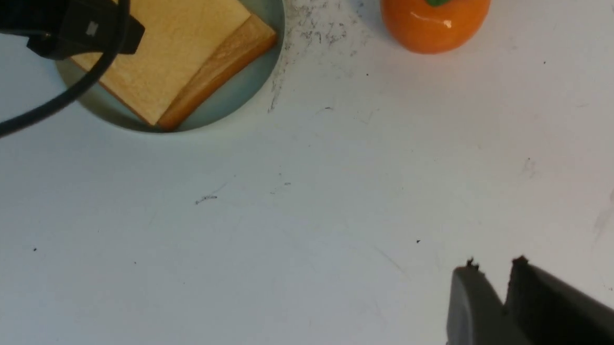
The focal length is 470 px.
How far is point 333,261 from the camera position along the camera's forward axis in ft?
1.16

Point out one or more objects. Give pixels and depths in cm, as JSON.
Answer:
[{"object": "counter", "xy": [298, 225], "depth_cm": 36.0}, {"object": "persimmon", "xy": [434, 21], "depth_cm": 35.1}]

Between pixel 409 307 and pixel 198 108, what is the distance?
0.22m

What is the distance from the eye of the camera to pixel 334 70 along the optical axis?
0.40 meters

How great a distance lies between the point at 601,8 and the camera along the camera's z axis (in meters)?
0.41

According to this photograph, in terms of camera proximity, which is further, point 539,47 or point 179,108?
point 539,47

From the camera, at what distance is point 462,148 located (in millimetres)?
378

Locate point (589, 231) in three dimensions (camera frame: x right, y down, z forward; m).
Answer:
(0.212, 0.045, 0.357)

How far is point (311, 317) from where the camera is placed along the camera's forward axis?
34.1cm

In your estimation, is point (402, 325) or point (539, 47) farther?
point (539, 47)

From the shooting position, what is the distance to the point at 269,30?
1.248 feet

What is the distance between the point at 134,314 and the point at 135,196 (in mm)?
88

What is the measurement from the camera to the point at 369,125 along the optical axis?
38.4 centimetres

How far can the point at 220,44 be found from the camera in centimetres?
37.8

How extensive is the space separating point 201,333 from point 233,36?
227mm

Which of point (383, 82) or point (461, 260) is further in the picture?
point (383, 82)

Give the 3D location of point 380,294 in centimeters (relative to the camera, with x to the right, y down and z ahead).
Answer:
(5.4, 8.9, 34.5)

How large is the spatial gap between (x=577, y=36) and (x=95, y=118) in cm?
40.5
